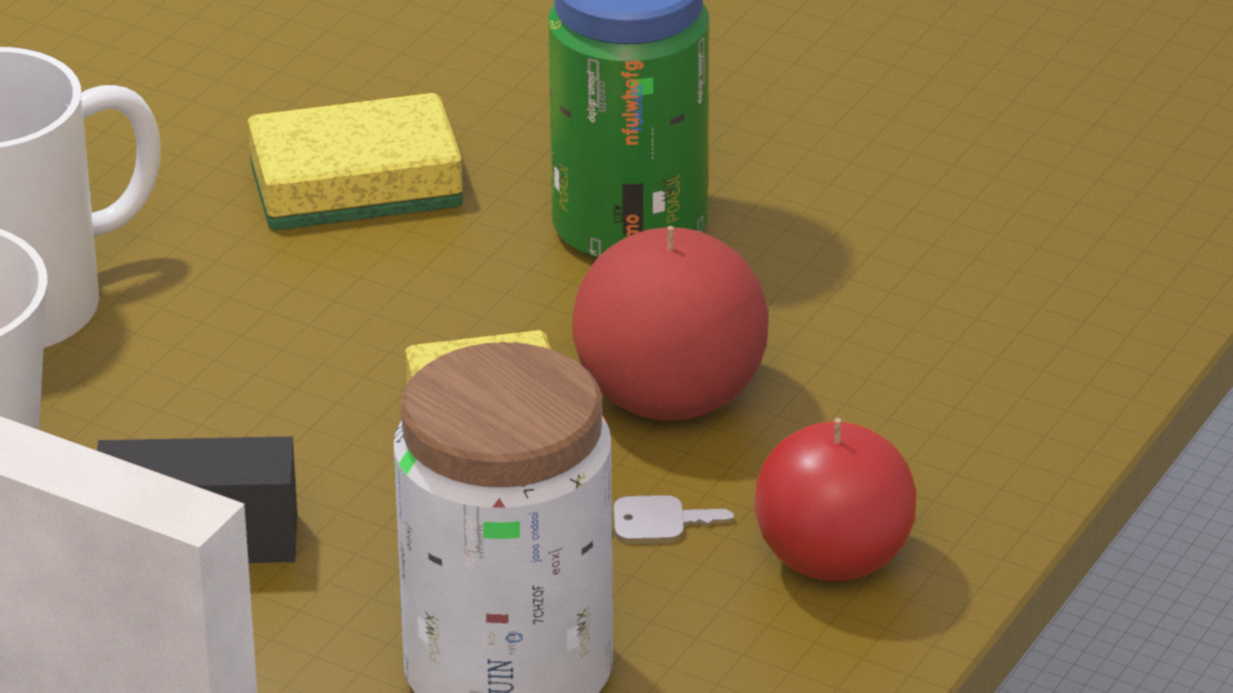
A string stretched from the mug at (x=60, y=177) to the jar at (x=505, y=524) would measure 1.1 ft.
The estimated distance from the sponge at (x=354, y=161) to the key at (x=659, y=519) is 0.8 ft.
